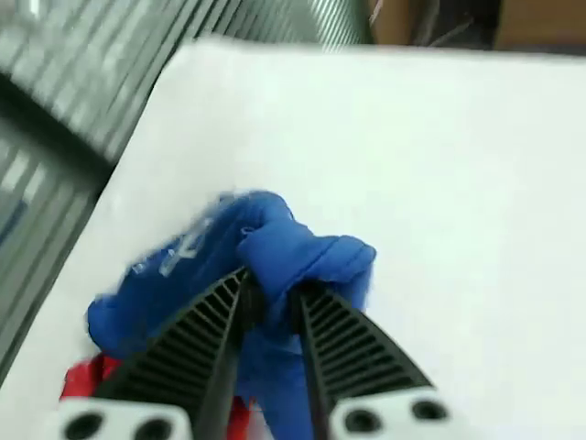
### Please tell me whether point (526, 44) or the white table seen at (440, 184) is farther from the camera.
That would be point (526, 44).

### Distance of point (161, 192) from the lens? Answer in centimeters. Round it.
The camera is 45 centimetres from point (161, 192).

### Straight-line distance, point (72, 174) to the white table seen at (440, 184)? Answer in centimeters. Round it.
About 38 centimetres.

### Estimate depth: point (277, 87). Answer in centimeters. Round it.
46 centimetres from the camera.

